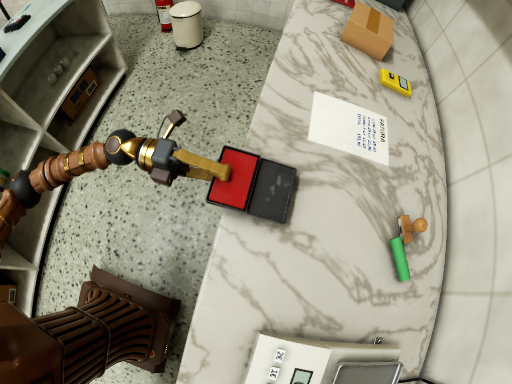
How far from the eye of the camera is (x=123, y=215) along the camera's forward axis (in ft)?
4.147

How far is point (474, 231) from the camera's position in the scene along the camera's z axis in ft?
1.264

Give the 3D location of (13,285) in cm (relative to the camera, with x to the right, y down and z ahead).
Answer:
(-159.7, 61.6, 87.9)

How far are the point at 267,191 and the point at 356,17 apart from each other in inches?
24.60

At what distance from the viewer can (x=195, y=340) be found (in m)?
0.357

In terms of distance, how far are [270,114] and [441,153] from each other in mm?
517

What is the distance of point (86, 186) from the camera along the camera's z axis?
1282mm

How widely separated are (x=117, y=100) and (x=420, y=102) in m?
1.848

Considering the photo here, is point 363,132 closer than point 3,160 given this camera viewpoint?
Yes

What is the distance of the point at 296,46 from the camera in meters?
0.585

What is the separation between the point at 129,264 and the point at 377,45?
1.537 meters

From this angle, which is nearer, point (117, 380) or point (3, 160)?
point (3, 160)

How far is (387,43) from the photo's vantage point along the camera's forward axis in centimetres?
54.2

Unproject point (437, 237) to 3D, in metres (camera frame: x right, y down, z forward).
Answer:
(0.454, 0.114, 0.464)

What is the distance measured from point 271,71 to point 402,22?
0.842 m

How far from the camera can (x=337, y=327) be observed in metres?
0.388

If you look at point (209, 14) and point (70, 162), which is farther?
point (209, 14)

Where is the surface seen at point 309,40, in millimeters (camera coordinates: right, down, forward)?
(161, -457, 601)

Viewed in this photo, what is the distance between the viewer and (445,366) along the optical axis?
1.011 feet

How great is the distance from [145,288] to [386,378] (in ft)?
4.068

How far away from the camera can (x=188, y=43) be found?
160.8cm

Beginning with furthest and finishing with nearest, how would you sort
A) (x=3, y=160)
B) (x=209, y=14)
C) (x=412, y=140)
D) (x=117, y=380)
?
(x=209, y=14) → (x=117, y=380) → (x=3, y=160) → (x=412, y=140)

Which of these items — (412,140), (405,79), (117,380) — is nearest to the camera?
(412,140)
